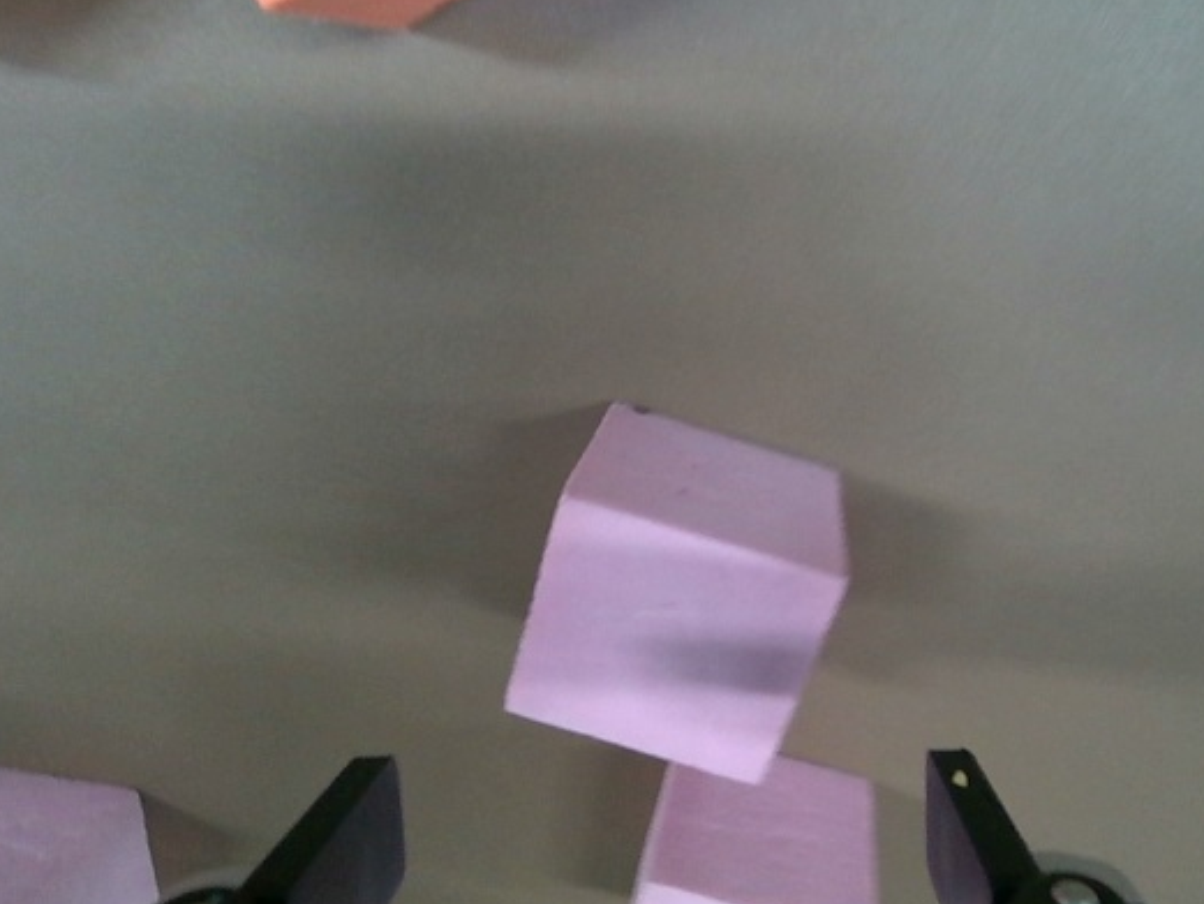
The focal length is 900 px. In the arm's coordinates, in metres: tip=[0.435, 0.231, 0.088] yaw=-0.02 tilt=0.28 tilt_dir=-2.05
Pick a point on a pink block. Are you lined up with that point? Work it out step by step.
Pink block: at (689, 590)
Spot straight below the gripper: (693, 652)
Gap right in the picture ≈ 0.000 m
Gap up in the picture ≈ 0.015 m
Picture right, in the arm's axes = (cos(yaw), sin(yaw)) = (cos(-0.02), sin(-0.02)) = (1.000, -0.020)
Picture up, in the arm's axes = (-sin(yaw), cos(yaw)) = (0.020, 1.000)
Move = gap right · picture right + gap up · picture up = 0.000 · (1.000, -0.020) + 0.015 · (0.020, 1.000) = (0.000, 0.015) m
Target = tip + move = (0.435, 0.231) + (0.000, 0.015) = (0.435, 0.246) m
Length of the move = √(0.000² + 0.015²) = 0.015 m
Lined up (within 0.02 m)? 0.015 < 0.02, so yes
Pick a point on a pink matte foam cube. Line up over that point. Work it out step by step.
Pink matte foam cube: at (756, 886)
Spot straight below the gripper: (693, 652)
Gap right in the picture ≈ 0.014 m
Gap up in the picture ≈ -0.079 m
Picture right, in the arm's axes = (cos(yaw), sin(yaw)) = (cos(-0.02), sin(-0.02)) = (1.000, -0.020)
Picture up, in the arm's axes = (-sin(yaw), cos(yaw)) = (0.020, 1.000)
Move = gap right · picture right + gap up · picture up = 0.014 · (1.000, -0.020) + (-0.079) · (0.020, 1.000) = (0.012, -0.079) m
Target = tip + move = (0.435, 0.231) + (0.012, -0.079) = (0.447, 0.152) m
Length of the move = √(0.012² + (-0.079)²) = 0.080 m
Lined up already (within 0.02 m)? 0.080 ≥ 0.02, so no
